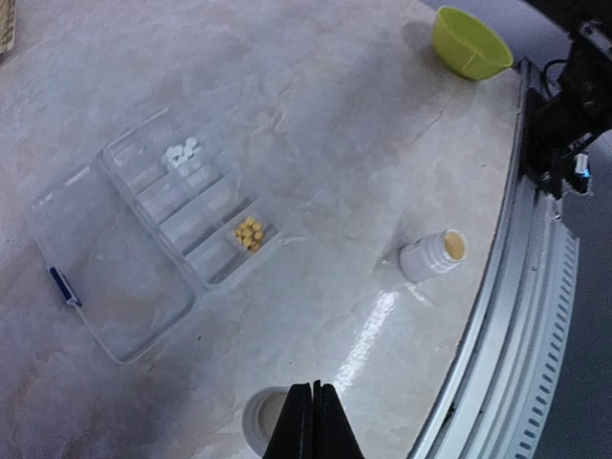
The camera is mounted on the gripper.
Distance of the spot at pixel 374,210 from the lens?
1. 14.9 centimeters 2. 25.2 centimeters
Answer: 2.
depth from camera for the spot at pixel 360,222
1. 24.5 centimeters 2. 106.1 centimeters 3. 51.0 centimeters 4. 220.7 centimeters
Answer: 1.
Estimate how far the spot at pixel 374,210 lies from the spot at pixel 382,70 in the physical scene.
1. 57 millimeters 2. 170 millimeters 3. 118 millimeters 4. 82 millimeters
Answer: 2.
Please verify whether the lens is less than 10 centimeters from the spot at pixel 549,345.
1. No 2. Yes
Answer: 1.
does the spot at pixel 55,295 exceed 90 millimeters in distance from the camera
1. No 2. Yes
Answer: 2.
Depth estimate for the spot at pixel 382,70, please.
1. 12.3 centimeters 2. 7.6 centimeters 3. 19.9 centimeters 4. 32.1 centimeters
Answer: 4.
